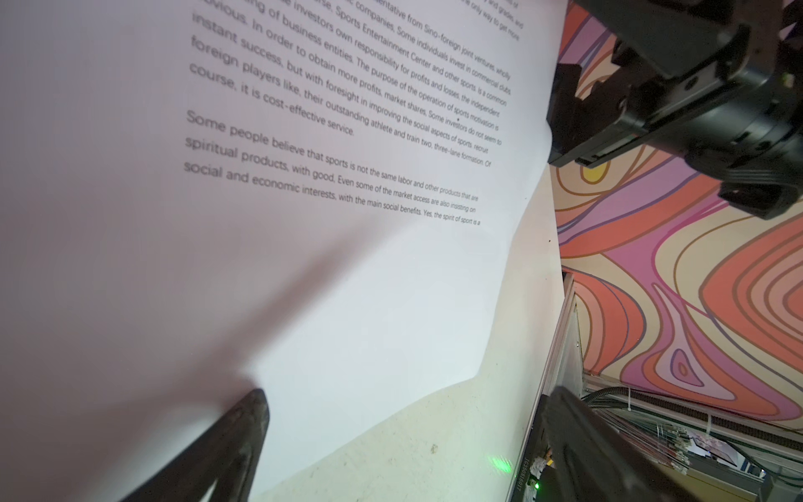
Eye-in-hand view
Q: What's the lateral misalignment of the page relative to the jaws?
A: left 44 millimeters
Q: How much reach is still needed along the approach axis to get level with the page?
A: 35 millimeters
